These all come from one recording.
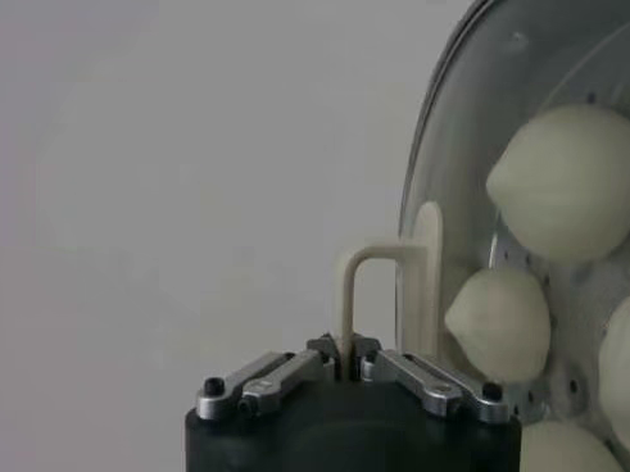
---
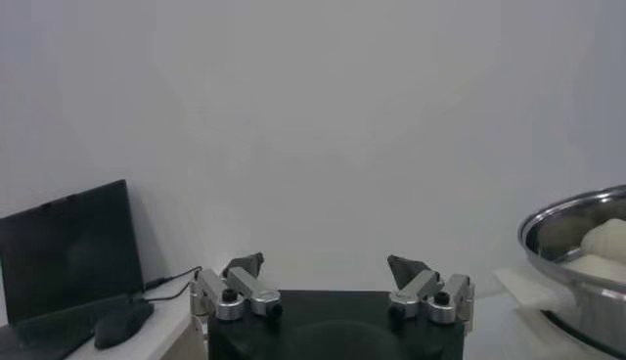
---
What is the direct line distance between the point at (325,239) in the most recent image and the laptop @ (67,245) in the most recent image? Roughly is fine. 0.60m
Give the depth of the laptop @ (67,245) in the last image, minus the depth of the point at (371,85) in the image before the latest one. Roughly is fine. 0.25m
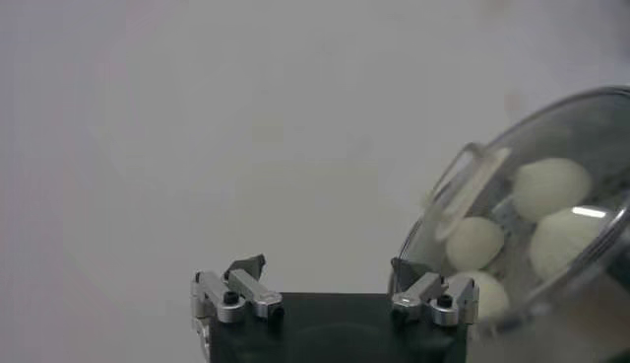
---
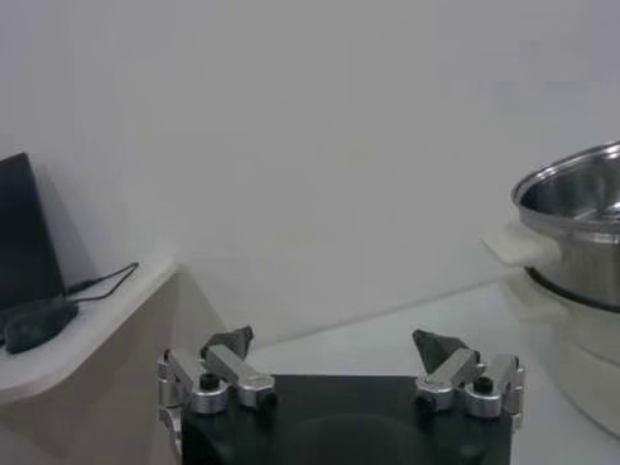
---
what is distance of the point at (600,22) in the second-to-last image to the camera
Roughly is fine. 0.69m
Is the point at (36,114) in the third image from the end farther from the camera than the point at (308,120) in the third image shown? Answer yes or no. yes
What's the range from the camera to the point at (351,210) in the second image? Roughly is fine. 0.68m
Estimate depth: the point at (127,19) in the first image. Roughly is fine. 0.49m
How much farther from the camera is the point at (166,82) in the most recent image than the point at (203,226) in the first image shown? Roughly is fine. 0.18m
